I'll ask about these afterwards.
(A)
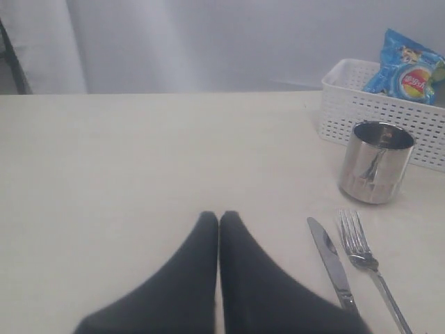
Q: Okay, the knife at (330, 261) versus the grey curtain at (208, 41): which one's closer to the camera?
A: The knife sits closer.
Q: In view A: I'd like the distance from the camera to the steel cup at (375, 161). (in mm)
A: The steel cup at (375, 161) sits about 373 mm away.
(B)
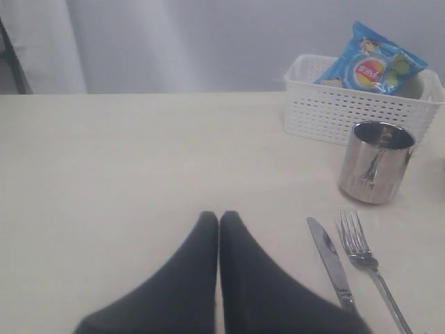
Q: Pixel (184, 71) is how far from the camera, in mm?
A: About 798 mm.
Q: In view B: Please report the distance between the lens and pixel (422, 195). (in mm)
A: Estimated at 430 mm.
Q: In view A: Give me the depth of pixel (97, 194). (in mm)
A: Approximately 416 mm.
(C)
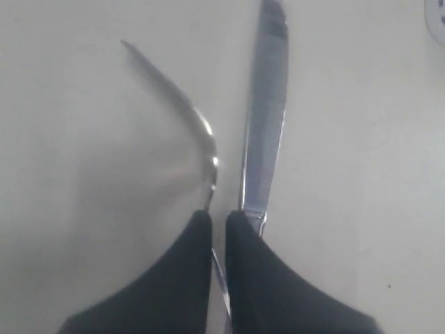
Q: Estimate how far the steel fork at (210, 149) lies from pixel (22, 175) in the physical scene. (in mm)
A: I get 75 mm.
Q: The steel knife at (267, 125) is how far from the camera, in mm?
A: Looks like 162 mm.
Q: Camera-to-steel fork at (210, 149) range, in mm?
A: I'd estimate 154 mm.
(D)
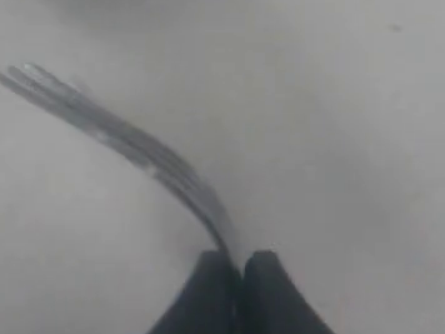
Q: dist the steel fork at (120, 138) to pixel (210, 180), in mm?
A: roughly 24 mm
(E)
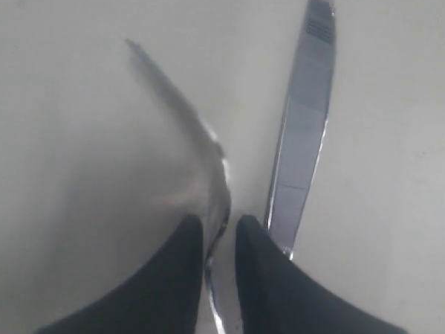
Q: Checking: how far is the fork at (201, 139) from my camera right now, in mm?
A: Depth: 136 mm.
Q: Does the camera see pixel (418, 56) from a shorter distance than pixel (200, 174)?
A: No
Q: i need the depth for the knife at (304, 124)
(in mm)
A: It's 147 mm away.
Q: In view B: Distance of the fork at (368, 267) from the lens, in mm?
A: The camera is 333 mm from the fork at (368, 267).
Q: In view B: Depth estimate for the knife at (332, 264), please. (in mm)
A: Maybe 332 mm.
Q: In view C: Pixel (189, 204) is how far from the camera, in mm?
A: Estimated at 150 mm.
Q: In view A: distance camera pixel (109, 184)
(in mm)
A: 433 mm.
